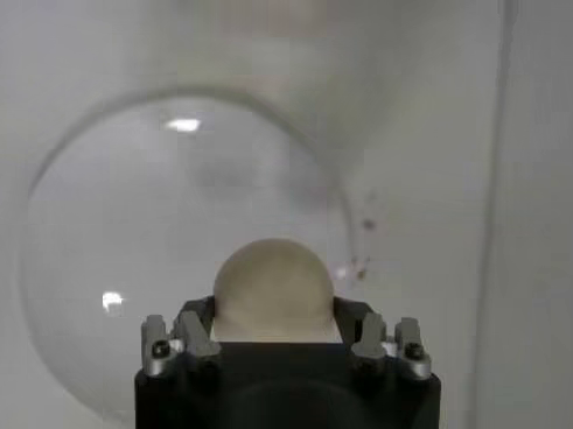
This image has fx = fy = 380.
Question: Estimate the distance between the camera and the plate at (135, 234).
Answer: 36.1 cm

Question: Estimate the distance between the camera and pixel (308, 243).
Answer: 40.4 cm

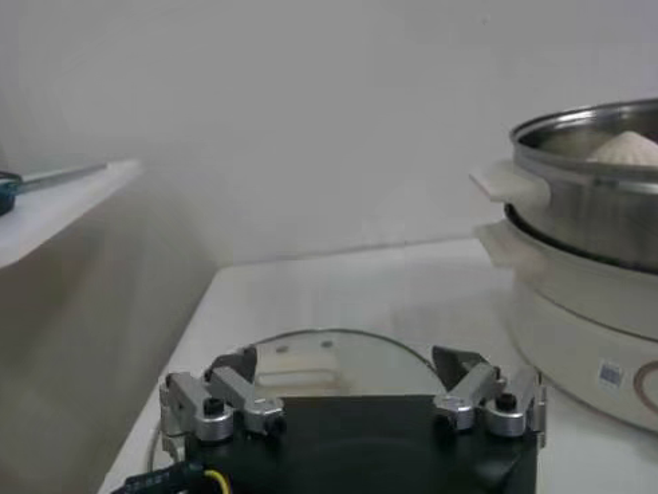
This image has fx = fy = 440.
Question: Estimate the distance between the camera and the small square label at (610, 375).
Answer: 34.5 cm

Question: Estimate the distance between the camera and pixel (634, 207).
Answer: 28.9 cm

